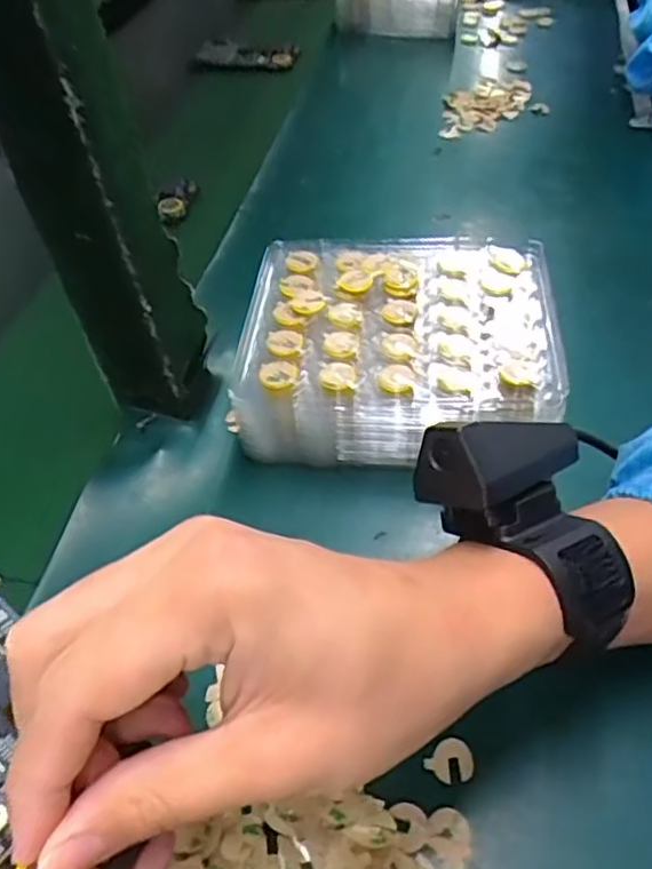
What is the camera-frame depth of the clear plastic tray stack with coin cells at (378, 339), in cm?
43.3
